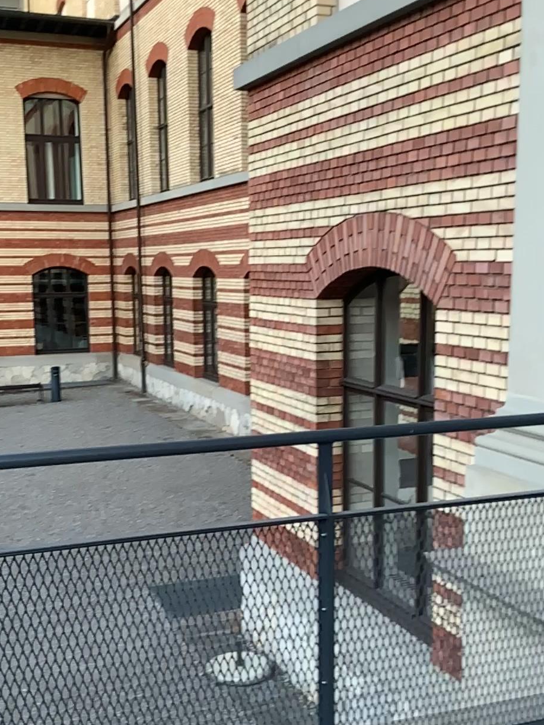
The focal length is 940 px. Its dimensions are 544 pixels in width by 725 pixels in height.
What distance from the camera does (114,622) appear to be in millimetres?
2154

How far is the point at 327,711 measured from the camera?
2.37 metres

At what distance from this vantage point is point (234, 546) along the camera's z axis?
225 cm

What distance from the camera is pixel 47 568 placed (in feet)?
6.82

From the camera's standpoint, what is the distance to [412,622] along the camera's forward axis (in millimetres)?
2468

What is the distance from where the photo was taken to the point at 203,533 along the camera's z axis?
7.26 feet

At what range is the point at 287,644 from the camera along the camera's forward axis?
91.8 inches

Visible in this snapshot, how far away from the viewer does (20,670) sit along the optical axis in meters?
2.08

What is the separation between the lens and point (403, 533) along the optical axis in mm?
2443
